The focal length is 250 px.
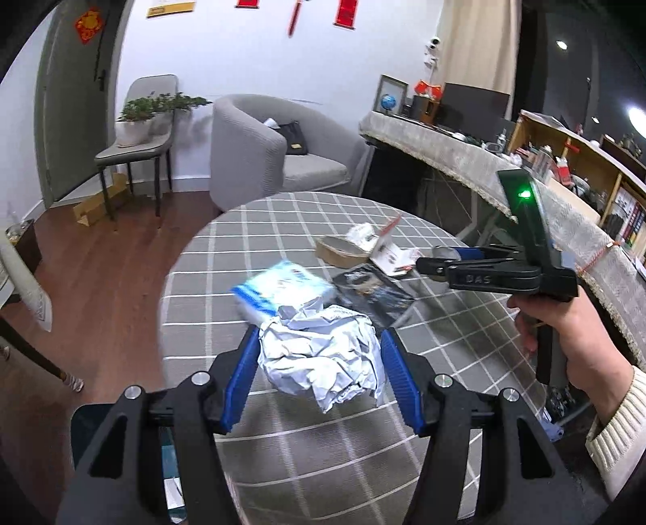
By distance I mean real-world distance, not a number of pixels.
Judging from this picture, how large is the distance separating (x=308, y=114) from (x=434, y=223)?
1.088 metres

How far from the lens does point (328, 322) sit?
115mm

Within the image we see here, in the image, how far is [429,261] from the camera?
9.31 inches

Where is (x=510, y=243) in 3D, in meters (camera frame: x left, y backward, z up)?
(-0.889, -0.913, 0.114)

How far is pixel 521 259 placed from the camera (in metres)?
0.163

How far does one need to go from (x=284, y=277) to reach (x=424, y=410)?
16.4 cm

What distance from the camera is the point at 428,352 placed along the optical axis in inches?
8.08

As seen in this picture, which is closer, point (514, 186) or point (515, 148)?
point (514, 186)

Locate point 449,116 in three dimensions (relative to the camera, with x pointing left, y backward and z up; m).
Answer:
(-0.880, -1.309, 1.041)

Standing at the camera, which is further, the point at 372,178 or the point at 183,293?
the point at 372,178

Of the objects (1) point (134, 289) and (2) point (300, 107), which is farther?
(2) point (300, 107)

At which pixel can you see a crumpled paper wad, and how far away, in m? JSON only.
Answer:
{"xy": [323, 355], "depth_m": 0.101}

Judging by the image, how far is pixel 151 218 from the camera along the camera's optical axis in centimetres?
115.6

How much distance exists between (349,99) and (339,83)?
0.136 m

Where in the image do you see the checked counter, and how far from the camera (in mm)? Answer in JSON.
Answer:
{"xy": [283, 444], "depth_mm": 124}

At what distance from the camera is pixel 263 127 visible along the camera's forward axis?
792 mm

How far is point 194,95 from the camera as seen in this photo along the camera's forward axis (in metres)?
1.086

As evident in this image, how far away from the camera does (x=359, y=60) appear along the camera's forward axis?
3.982ft

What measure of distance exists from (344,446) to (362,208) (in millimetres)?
375
